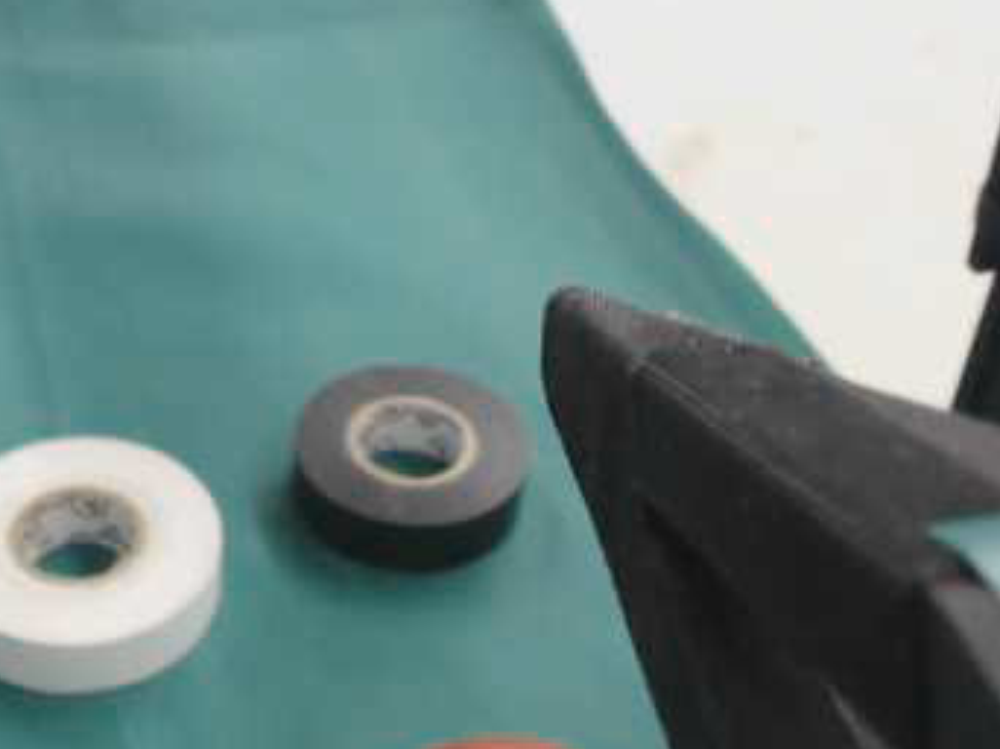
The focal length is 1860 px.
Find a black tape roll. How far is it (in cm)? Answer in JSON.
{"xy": [410, 452], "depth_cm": 55.2}
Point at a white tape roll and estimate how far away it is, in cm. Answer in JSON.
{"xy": [77, 548], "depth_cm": 51.9}
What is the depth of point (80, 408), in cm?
56.6
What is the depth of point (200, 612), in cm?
48.8
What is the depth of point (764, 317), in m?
0.609
